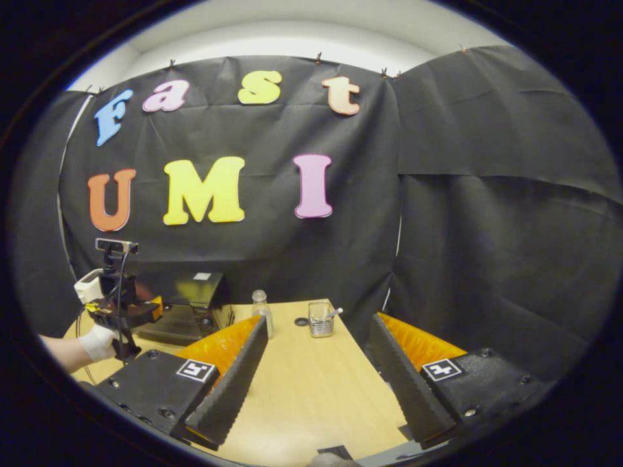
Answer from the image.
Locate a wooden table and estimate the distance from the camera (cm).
(301, 389), 36.3 centimetres
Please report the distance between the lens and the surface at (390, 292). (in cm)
99.5 centimetres
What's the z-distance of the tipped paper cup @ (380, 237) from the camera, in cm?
No tipped paper cup in this image
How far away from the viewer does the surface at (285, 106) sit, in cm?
70.6 centimetres
